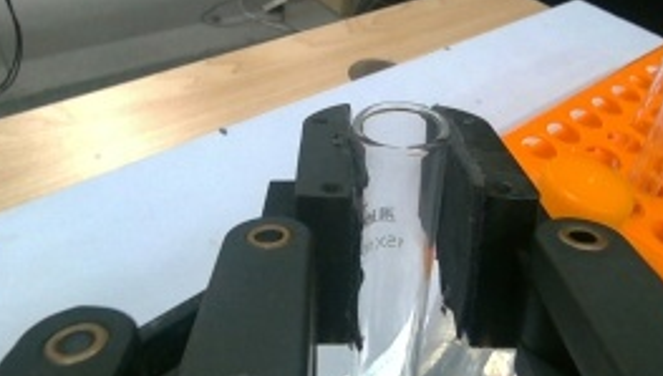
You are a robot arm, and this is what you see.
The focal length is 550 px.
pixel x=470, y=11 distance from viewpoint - 20.6 in
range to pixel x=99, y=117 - 13.8 in
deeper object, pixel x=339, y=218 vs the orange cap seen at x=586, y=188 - the orange cap seen at x=586, y=188
